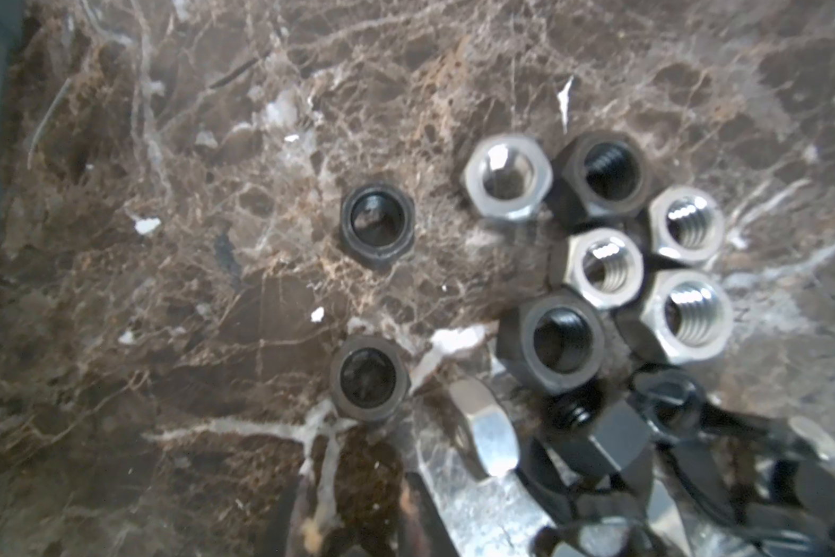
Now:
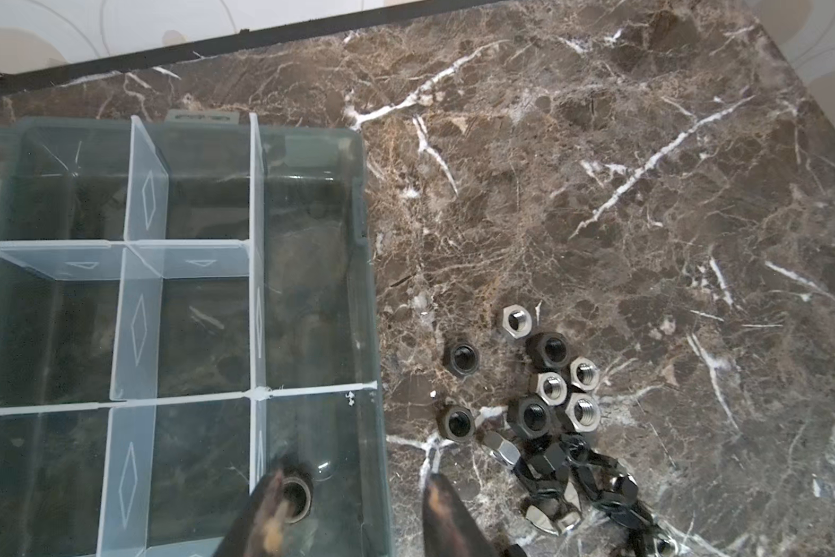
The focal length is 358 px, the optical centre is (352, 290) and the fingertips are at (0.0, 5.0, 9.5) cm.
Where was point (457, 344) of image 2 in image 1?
[359, 195]
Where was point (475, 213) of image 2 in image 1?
out of view
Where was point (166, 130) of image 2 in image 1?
out of view
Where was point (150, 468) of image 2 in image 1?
out of view
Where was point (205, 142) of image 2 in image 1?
out of view
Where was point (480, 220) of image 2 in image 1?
out of view
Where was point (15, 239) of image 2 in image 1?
out of view
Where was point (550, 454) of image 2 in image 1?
[608, 431]
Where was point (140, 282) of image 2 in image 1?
out of view
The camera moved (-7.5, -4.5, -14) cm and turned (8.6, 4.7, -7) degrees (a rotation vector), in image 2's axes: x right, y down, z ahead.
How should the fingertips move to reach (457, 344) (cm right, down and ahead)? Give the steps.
Match in image 1: (359, 195)
Lens distortion: small
Without the rotation = (359, 195) rotated by (-8.6, -4.7, 7) degrees = (338, 250)
Disparity in x = 338 - 457 = -119 px
Pixels from centre = 338 - 352 = -14 px
Depth = (focal length * move right - pixels from centre * move ahead) / disparity = (358 * (-7.5) - (-14) * (-14)) / (-119) = (-2685 - 196) / (-119) = -2881 / (-119) = 24.2 cm
Right of the camera: about 7.1 cm
Down from the camera: about 3.4 cm
From the fingertips = (right, down, depth) - fingertips = (7.1, 3.4, 24.2) - (0.0, 5.0, 9.5) = (7.1, -1.6, 14.7) cm
Would closing now pinch that exact spot? no
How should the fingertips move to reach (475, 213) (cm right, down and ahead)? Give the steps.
Match in image 1: out of view, so can't triangulate
Depth by eye: about 28.1 cm
Right of the camera: about 9.7 cm
Down from the camera: about -5.7 cm
From the fingertips = (right, down, depth) - fingertips = (9.7, -5.7, 28.1) - (0.0, 5.0, 9.5) = (9.7, -10.7, 18.6) cm
Would closing now pinch that exact spot? no
